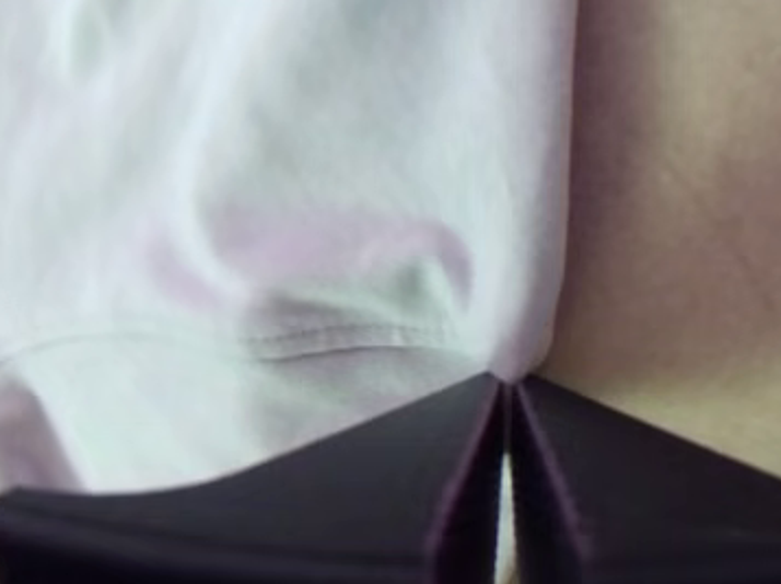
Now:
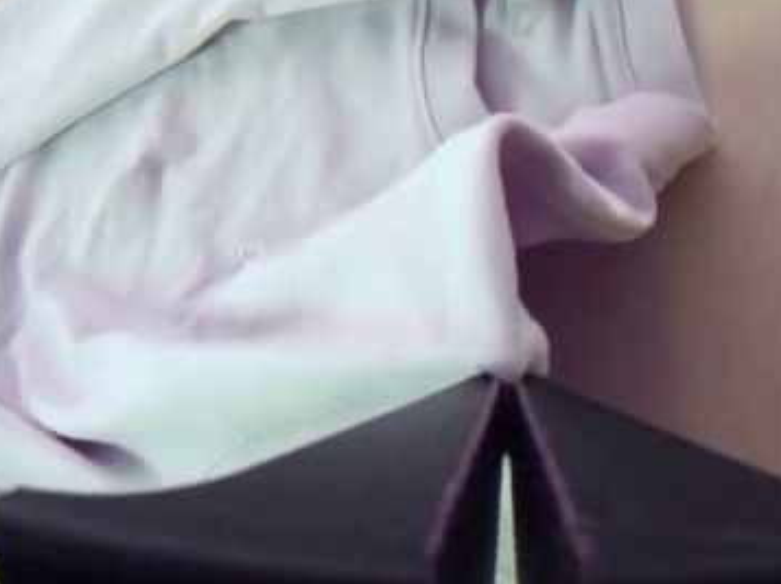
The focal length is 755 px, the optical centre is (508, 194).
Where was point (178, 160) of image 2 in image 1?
out of view
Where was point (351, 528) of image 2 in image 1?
on the gripper
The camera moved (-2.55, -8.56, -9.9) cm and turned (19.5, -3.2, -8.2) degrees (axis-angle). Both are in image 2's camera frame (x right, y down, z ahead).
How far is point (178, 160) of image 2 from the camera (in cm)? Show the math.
Match in image 1: out of view, so can't triangulate
Depth ~ 28.6 cm
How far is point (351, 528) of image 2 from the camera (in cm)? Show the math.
Match in image 1: it moves with the camera, so can't triangulate
Depth ~ 4.8 cm
